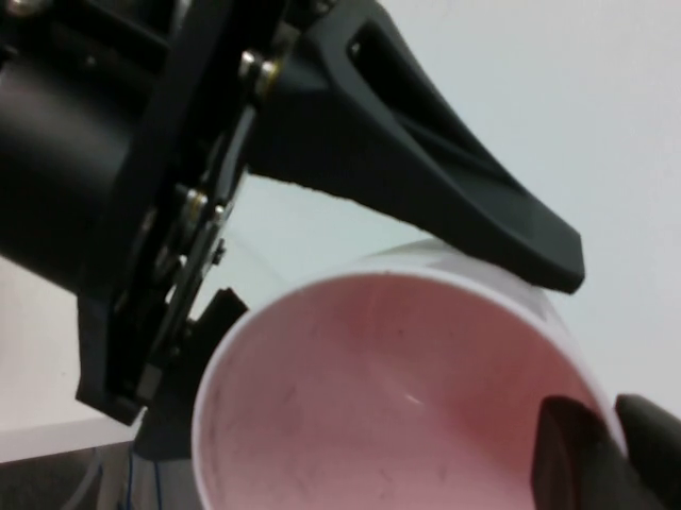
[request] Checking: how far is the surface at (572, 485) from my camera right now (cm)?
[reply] 8.3 cm
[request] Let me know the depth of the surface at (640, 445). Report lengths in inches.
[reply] 3.9 in
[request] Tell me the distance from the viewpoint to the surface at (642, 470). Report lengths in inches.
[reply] 3.8 in
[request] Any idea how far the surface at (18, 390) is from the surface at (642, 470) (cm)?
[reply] 67.6 cm
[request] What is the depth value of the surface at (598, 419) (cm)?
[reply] 10.1 cm
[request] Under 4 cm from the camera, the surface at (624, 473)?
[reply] Nope
